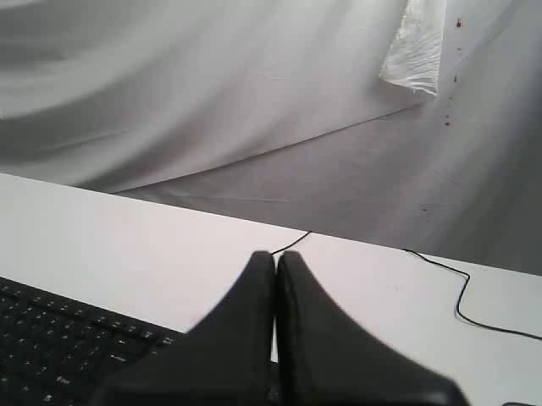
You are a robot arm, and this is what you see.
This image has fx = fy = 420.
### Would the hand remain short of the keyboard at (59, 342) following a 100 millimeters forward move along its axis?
yes

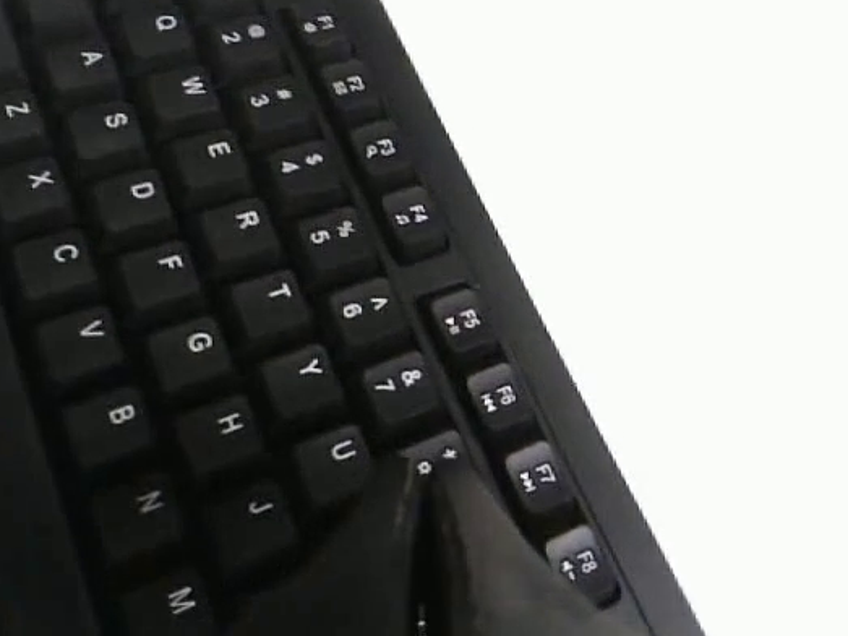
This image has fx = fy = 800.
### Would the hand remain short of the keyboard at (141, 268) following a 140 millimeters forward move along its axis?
no

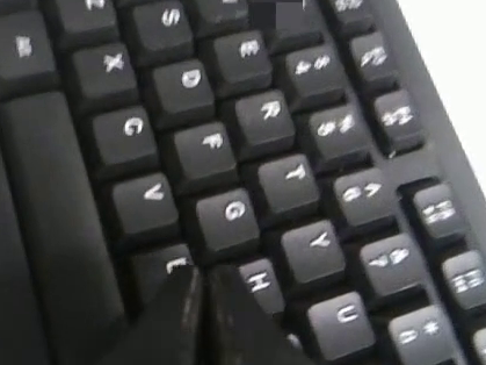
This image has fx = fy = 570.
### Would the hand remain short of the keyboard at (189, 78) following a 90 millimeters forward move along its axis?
no

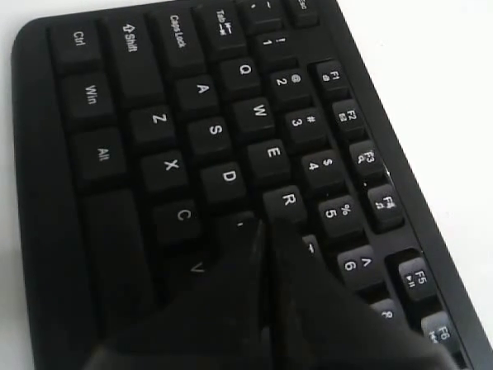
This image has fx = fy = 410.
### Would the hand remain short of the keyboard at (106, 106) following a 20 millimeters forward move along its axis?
yes

